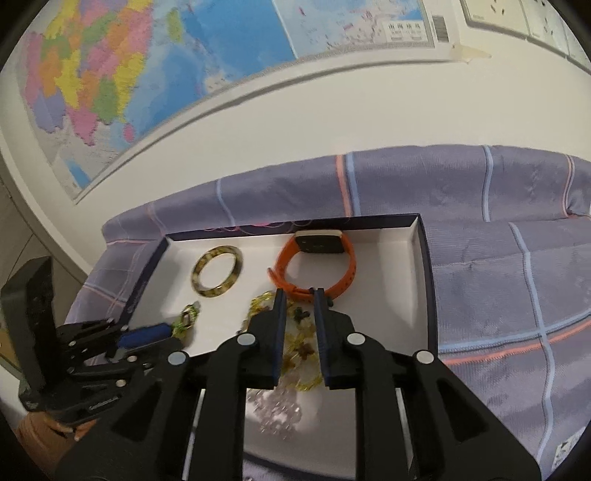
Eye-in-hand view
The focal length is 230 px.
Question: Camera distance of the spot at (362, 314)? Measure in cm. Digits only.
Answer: 15.4

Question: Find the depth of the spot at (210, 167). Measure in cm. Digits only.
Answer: 28.6

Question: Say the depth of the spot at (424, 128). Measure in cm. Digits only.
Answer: 19.0

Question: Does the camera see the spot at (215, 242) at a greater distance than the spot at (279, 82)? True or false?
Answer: true

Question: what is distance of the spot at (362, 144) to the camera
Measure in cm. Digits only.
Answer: 22.4

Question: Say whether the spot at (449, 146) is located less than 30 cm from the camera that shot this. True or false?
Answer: true

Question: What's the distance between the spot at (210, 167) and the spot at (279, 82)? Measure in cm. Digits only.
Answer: 15.3

